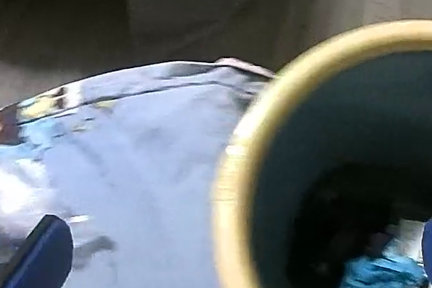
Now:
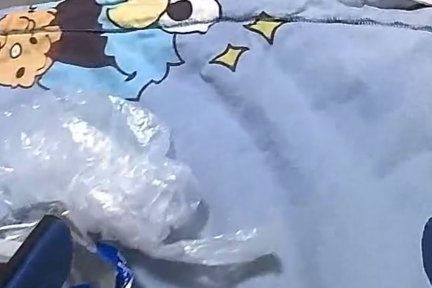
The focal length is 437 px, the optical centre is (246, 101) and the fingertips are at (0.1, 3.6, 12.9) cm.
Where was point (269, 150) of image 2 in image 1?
[108, 177]
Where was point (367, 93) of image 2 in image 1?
[162, 133]
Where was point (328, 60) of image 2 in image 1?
[139, 118]
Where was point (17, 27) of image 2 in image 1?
out of view
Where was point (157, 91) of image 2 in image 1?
[49, 153]
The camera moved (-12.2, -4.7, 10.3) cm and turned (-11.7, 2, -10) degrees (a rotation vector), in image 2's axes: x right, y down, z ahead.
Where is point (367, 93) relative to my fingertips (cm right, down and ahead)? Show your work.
In image 1: (162, 133)
Lens distortion: small
Corrected for the turn = (162, 133) rotated by (11.7, -2, 10) degrees = (149, 27)
Disparity in x = 149 - 367 = -218 px
Pixels from centre = 149 - 246 = -97 px
Depth = (focal length × move right - pixels from centre × move ahead) / disparity = (437 × (-12.2) - (-97) × 10.3) / (-218) = (-5331.4 - (-999.1)) / (-218) = -4332.3 / (-218) = 19.9 cm
Right of the camera ≈ 5.7 cm
Down from the camera ≈ -0.4 cm
Offset = (right, down, depth) - fingertips = (5.7, -0.4, 19.9) - (0.1, 3.6, 12.9) = (5.6, -4.0, 7.0) cm
Would the fingertips close on that exact spot? no
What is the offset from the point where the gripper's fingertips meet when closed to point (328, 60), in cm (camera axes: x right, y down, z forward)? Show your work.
In image 1: (139, 118)
Lens distortion: small
Corrected for the turn = (139, 118) rotated by (11.7, -2, 10) degrees = (127, 7)
Disparity in x = 127 - 328 = -201 px
Pixels from centre = 127 - 246 = -119 px
Depth = (focal length × move right - pixels from centre × move ahead) / disparity = (437 × (-12.2) - (-119) × 10.3) / (-201) = (-5331.4 - (-1225.7)) / (-201) = -4105.7 / (-201) = 20.4 cm
Right of the camera = (x - centre x) × depth / focal length = (328 - 246) × 20.4 / 437 = 3.8 cm
Down from the camera = (y - centre y) × depth / focal length = (60 - 101) × 20.4 / 437 = -1.9 cm
Offset = (right, down, depth) - fingertips = (3.8, -1.9, 20.4) - (0.1, 3.6, 12.9) = (3.7, -5.5, 7.5) cm
Would the fingertips close on that exact spot? no
